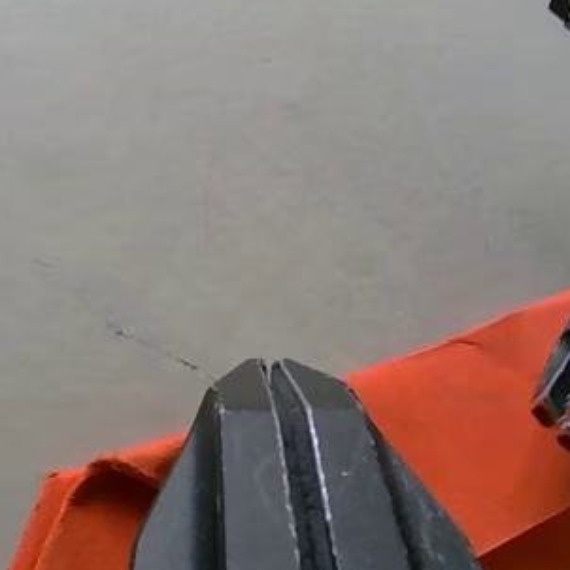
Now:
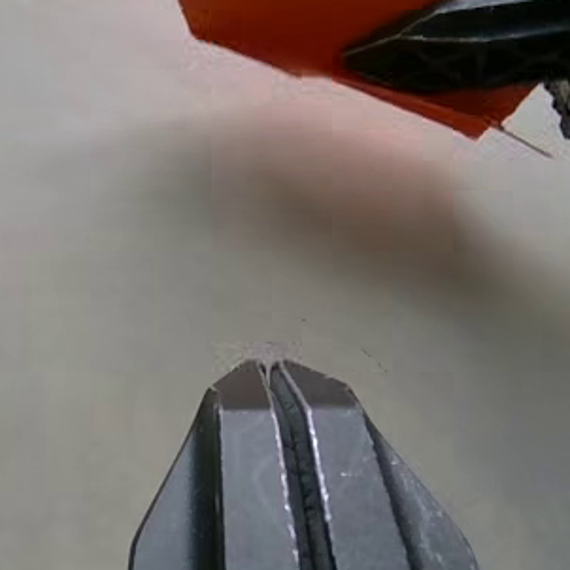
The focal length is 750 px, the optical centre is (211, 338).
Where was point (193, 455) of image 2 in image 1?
on the gripper
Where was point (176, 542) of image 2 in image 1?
on the gripper
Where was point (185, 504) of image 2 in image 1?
on the gripper
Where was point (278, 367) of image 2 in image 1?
on the gripper
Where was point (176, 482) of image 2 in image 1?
on the gripper
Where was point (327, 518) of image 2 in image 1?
on the gripper
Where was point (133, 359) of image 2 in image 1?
out of view
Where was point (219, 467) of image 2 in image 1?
on the gripper
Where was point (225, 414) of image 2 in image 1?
on the gripper
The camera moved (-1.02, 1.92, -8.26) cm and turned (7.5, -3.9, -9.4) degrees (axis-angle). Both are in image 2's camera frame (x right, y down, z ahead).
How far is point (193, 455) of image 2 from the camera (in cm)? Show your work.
In image 1: it moves with the camera, so can't triangulate
Depth by eye: about 7.5 cm
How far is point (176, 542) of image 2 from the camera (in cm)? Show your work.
In image 1: it moves with the camera, so can't triangulate
Depth by eye: about 6.7 cm
